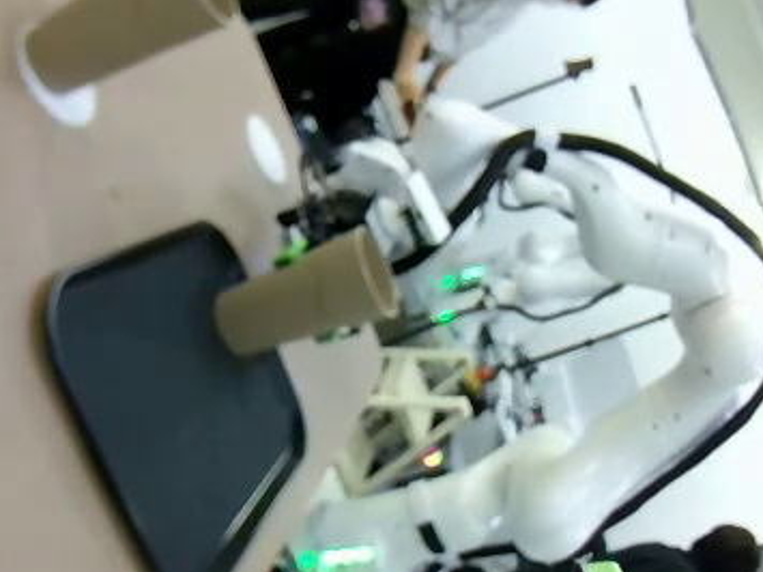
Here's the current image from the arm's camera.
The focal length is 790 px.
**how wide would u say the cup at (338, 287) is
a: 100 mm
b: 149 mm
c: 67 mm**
c: 67 mm

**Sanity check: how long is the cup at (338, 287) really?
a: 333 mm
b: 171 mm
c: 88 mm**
b: 171 mm

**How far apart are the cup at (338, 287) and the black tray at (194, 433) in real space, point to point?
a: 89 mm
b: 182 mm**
b: 182 mm

